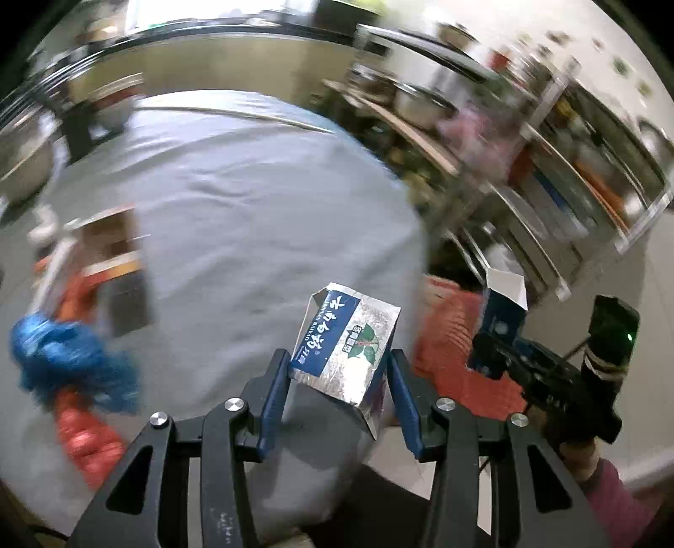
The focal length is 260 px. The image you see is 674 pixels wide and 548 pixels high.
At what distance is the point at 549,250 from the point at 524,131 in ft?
0.93

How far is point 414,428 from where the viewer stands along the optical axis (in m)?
0.07

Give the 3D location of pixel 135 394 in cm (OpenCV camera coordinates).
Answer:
(-15.9, 8.4, 14.6)

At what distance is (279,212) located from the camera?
11.34 inches

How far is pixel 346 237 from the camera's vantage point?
296mm

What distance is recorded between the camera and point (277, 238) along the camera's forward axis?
26.7cm

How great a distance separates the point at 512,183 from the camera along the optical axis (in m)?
0.62

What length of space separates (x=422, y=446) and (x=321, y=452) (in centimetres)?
14.2

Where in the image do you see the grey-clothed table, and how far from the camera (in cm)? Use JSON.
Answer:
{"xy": [236, 202], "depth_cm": 27.7}

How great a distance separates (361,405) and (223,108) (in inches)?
22.85

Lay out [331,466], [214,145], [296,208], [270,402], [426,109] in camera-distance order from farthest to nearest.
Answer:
[426,109]
[214,145]
[296,208]
[331,466]
[270,402]

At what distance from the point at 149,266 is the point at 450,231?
687 mm

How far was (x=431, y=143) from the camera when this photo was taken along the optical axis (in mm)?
651

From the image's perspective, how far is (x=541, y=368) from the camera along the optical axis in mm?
143

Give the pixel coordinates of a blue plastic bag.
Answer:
(68,358)

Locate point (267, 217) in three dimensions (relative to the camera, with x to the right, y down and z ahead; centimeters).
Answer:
(-7.9, -8.1, 27.9)

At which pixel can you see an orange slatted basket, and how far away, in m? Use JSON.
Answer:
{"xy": [455, 342], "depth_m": 0.451}

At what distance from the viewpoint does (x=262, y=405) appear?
0.07m

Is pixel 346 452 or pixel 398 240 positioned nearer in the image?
pixel 346 452

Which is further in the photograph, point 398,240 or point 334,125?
point 334,125
